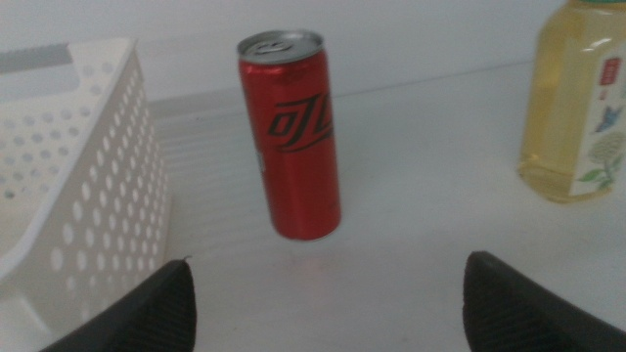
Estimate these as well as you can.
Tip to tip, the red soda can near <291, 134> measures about 0.148 m.
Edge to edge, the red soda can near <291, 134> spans 0.052 m.
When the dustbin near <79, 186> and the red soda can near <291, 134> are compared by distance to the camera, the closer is the dustbin.
